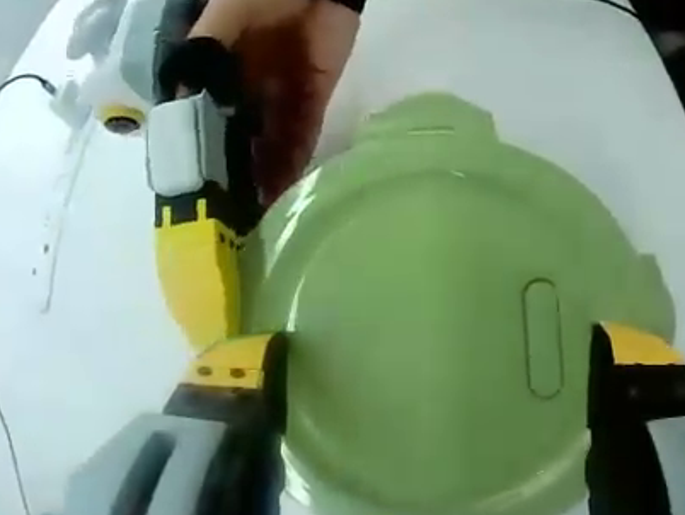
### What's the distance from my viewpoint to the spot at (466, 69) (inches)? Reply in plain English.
I'd estimate 8.7 inches.

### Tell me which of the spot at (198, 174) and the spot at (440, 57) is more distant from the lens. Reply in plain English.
That's the spot at (440, 57).

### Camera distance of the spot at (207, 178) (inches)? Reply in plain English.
4.7 inches.

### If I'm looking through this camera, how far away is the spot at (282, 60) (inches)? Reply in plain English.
6.2 inches.

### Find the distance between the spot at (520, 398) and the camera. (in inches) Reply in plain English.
Looks like 4.2 inches.

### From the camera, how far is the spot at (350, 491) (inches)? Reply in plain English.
It's 4.4 inches away.

